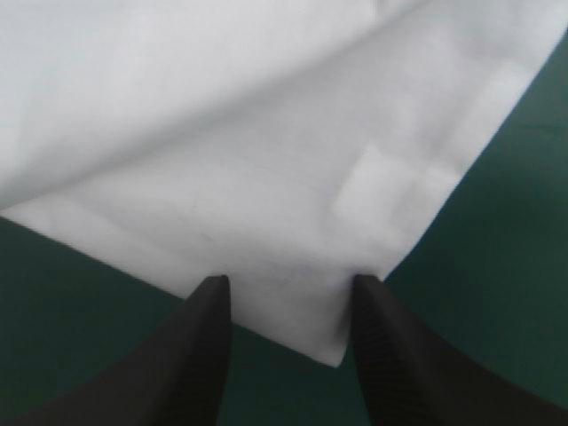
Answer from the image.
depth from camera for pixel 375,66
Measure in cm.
From the viewpoint of this photo, pixel 375,66 is 10.8 cm away.
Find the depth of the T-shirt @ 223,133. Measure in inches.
From the lens, the T-shirt @ 223,133 is about 4.9 in away.
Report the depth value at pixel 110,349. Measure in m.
In camera coordinates, pixel 110,349 has a depth of 0.164 m.
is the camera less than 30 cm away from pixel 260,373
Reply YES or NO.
YES
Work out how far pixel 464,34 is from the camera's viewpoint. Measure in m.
Pixel 464,34 sits 0.102 m from the camera.
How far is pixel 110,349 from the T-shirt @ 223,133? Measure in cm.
As the crow flies, pixel 110,349 to the T-shirt @ 223,133 is 9.7 cm.
